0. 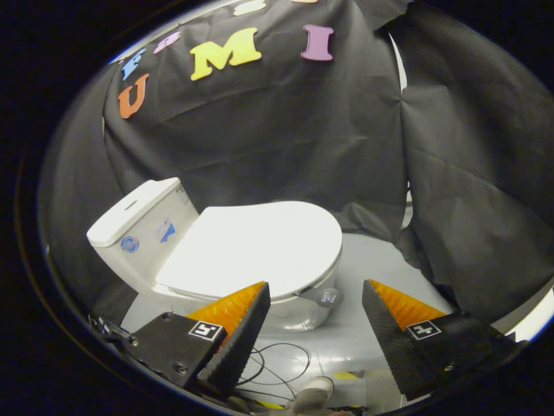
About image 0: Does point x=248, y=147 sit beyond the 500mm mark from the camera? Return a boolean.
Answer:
true
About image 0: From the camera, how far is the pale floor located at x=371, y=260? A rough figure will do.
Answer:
789mm
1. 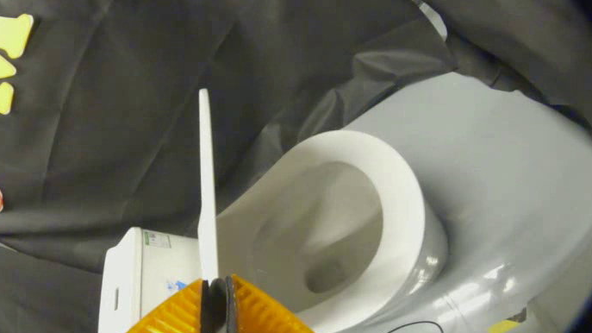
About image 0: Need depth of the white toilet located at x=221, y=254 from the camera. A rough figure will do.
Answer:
410mm
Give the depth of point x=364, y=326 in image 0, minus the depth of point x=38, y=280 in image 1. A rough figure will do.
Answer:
-355mm
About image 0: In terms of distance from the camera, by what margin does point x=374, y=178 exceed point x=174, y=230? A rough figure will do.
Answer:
373mm
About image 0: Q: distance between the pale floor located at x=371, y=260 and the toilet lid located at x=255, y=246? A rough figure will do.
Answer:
654mm
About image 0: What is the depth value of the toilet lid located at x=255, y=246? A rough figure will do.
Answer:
417mm
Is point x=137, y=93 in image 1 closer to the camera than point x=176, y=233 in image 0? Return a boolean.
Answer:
false
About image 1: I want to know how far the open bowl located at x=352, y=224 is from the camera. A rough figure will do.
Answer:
589mm
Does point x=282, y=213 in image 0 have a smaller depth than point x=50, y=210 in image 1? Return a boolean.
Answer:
true
